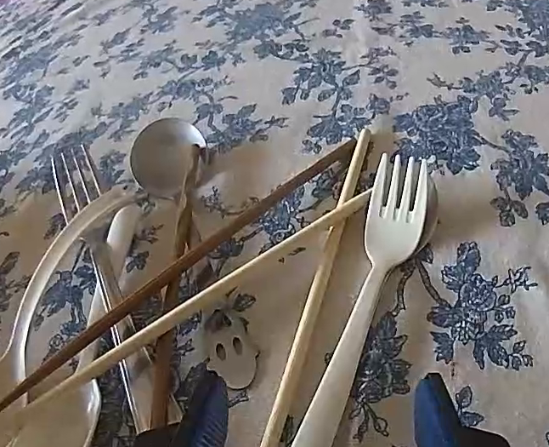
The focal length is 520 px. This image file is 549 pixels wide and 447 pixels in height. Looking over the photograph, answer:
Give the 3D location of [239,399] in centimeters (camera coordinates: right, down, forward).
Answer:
(-1.3, 6.3, 18.0)

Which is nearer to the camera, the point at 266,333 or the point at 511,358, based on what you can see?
the point at 511,358

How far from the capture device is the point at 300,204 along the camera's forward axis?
0.246m

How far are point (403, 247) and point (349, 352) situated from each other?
53 millimetres

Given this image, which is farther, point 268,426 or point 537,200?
point 537,200

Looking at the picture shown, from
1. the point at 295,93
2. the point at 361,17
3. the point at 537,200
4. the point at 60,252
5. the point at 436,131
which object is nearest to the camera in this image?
the point at 537,200

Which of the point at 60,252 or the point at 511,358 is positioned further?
the point at 60,252

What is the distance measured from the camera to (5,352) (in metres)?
0.213

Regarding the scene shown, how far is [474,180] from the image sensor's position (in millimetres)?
236

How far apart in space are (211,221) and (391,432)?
0.131 metres

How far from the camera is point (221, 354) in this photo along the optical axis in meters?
0.195

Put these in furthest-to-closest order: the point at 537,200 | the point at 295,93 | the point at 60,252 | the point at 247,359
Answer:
the point at 295,93 → the point at 60,252 → the point at 537,200 → the point at 247,359

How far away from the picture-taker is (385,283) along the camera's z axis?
20.5 centimetres

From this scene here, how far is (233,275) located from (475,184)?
12.1 centimetres

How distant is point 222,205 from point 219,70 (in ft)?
0.466

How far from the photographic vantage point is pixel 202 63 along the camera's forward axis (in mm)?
368

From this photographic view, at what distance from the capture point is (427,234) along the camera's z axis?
216mm

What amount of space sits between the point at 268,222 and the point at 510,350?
0.121 m

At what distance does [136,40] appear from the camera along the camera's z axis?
43.2cm

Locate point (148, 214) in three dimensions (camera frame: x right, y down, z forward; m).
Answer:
(-0.064, -0.005, 0.261)

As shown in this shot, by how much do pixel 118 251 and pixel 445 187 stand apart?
0.507ft

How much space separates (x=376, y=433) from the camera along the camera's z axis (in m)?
0.162

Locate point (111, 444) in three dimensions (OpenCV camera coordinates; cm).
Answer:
(-6.2, 8.1, 17.6)
